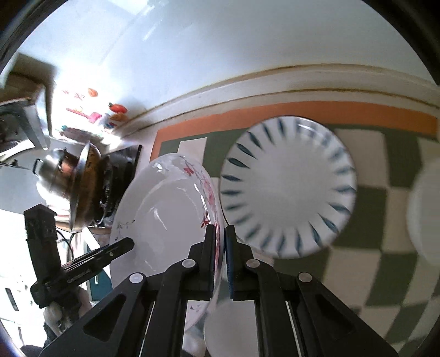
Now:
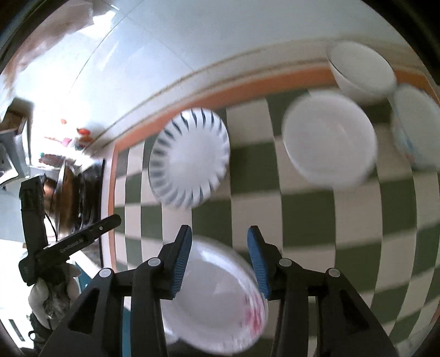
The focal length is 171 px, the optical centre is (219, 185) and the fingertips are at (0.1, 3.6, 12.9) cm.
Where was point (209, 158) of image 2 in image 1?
[314, 191]
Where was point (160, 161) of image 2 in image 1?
[236, 176]
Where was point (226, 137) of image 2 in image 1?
[347, 170]
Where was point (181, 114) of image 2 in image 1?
[279, 120]
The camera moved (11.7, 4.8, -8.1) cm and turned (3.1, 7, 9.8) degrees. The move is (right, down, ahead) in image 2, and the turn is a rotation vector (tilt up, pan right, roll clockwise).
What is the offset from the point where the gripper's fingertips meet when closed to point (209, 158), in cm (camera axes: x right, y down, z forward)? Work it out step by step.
Same point in image 1: (314, 191)
Lens distortion: too large to triangulate
Depth by eye ≈ 29.8 cm
Right of the camera = (x - centre x) · depth / focal length = (209 - 219) · 29.8 / 171 = -1.7 cm
Down from the camera = (y - centre y) · depth / focal length = (158 - 185) · 29.8 / 171 = -4.7 cm
From the fingertips = (right, down, depth) - fingertips = (-1.7, -4.7, 29.8) - (0.1, 3.6, 12.9) = (-1.8, -8.3, 16.9) cm
Between the fingers? no
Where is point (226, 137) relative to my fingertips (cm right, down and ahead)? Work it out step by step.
Same point in image 1: (347, 170)
Lens distortion: too large to triangulate
Depth by eye ≈ 26.1 cm
Right of the camera = (x - centre x) · depth / focal length = (226 - 219) · 26.1 / 171 = 1.1 cm
Down from the camera = (y - centre y) · depth / focal length = (137 - 185) · 26.1 / 171 = -7.3 cm
From the fingertips = (right, down, depth) - fingertips = (1.1, -7.3, 26.1) - (0.1, 3.6, 12.9) = (1.0, -10.9, 13.2) cm
Between the fingers? no
